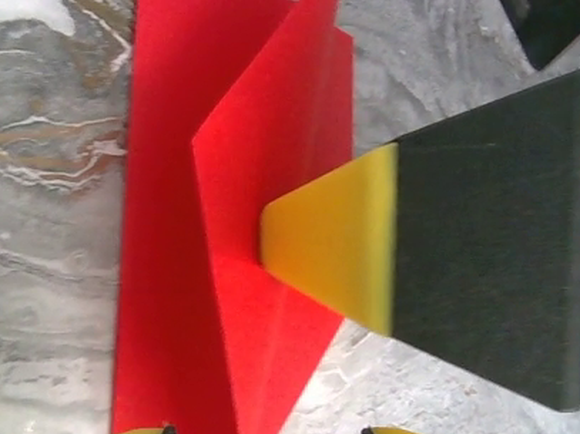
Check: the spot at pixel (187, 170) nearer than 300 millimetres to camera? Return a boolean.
true
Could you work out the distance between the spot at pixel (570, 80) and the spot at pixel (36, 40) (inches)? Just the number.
4.1
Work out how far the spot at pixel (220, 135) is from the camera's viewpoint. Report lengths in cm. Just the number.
13.0
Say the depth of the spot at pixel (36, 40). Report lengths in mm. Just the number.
118
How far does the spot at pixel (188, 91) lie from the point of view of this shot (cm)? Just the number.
14.8
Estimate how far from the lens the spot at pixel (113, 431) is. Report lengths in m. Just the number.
0.122
